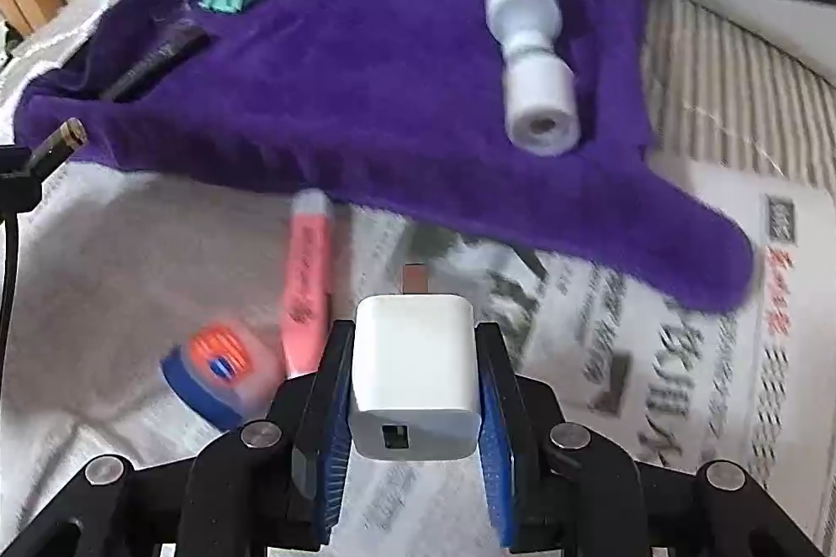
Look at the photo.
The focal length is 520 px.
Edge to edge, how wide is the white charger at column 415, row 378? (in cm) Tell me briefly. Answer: Just about 2.4 cm.
